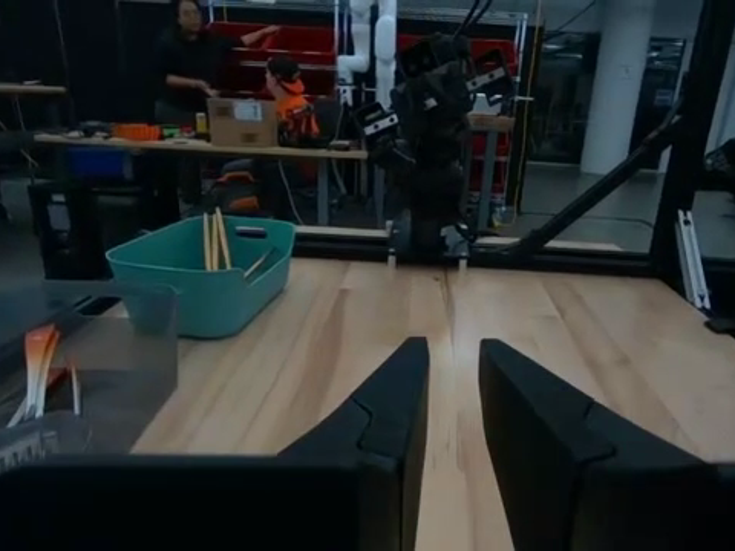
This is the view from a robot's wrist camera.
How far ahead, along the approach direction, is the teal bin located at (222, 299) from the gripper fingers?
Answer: 351 millimeters
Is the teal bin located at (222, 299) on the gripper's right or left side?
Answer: left
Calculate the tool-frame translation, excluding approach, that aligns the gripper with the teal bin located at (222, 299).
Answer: left by 199 millimeters / down by 127 millimeters
